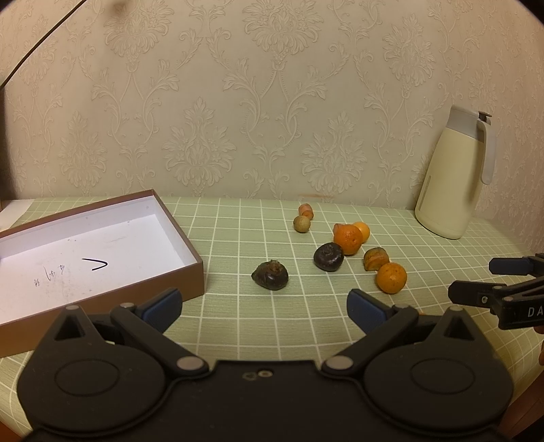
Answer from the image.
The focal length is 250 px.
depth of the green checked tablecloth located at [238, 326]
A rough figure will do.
~237 mm
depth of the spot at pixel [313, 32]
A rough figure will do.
~345 mm
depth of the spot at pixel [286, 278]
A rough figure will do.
~285 mm
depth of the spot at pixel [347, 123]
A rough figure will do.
~443 mm
